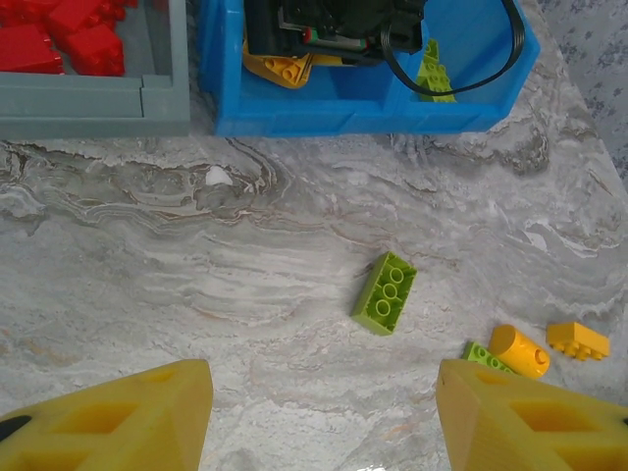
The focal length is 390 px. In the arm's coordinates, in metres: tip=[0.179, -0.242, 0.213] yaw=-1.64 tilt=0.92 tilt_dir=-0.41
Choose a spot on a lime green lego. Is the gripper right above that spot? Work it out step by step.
Lime green lego: pixel (385, 292)
Going straight down, the gripper lands at: (205, 391)
Offset right in the picture ≈ 0.138 m
Offset up in the picture ≈ 0.080 m
Picture right, in the arm's axes = (cos(yaw), sin(yaw)) = (cos(-1.64), sin(-1.64)) = (-0.069, -0.998)
Picture up, in the arm's axes = (-sin(yaw), cos(yaw)) = (0.998, -0.069)
Move = offset right · picture right + offset up · picture up = 0.138 · (-0.069, -0.998) + 0.080 · (0.998, -0.069) = (0.070, -0.143) m
New position = tip + move = (0.179, -0.242) + (0.070, -0.143) = (0.249, -0.385) m
Length of the move = √(0.070² + (-0.143)²) = 0.159 m
Lined up (within 0.02 m)? 0.159 ≥ 0.02, so no
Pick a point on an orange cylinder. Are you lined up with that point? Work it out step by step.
Orange cylinder: pixel (518, 351)
Going straight down, the gripper lands at: (205, 391)
Offset right in the picture ≈ 0.263 m
Offset up in the picture ≈ 0.035 m
Picture right, in the arm's axes = (cos(yaw), sin(yaw)) = (cos(-1.64), sin(-1.64)) = (-0.069, -0.998)
Picture up, in the arm's axes = (-sin(yaw), cos(yaw)) = (0.998, -0.069)
Move = offset right · picture right + offset up · picture up = 0.263 · (-0.069, -0.998) + 0.035 · (0.998, -0.069) = (0.017, -0.265) m
New position = tip + move = (0.179, -0.242) + (0.017, -0.265) = (0.196, -0.507) m
Length of the move = √(0.017² + (-0.265)²) = 0.266 m
Lined up (within 0.02 m)? 0.266 ≥ 0.02, so no
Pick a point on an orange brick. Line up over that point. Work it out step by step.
Orange brick: pixel (577, 340)
Going straight down, the gripper lands at: (205, 391)
Offset right in the picture ≈ 0.339 m
Offset up in the picture ≈ 0.049 m
Picture right, in the arm's axes = (cos(yaw), sin(yaw)) = (cos(-1.64), sin(-1.64)) = (-0.069, -0.998)
Picture up, in the arm's axes = (-sin(yaw), cos(yaw)) = (0.998, -0.069)
Move = offset right · picture right + offset up · picture up = 0.339 · (-0.069, -0.998) + 0.049 · (0.998, -0.069) = (0.026, -0.342) m
New position = tip + move = (0.179, -0.242) + (0.026, -0.342) = (0.205, -0.584) m
Length of the move = √(0.026² + (-0.342)²) = 0.343 m
Lined up to begin with (within 0.02 m)? 0.343 ≥ 0.02, so no
